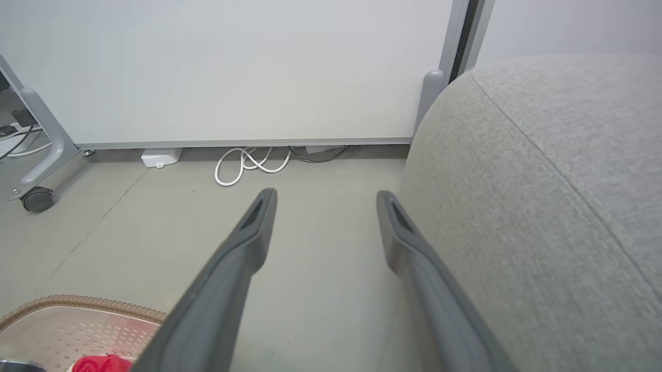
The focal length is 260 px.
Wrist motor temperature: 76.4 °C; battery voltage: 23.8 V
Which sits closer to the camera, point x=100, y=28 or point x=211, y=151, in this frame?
Point x=100, y=28.
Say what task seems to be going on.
The robot may be tidying items into a basket, though its gripper is empty and the exact task isn't clear.
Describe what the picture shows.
An empty two-fingered gripper points over a pale floor, with a grey upholstered piece on the right, a wheeled white board and cables ahead, and a basket holding something red at the lower left.
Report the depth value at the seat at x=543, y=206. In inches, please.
5.1 in.
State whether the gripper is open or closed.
It is open.
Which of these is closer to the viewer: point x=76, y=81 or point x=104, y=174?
Point x=76, y=81.
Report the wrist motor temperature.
76.4 °C
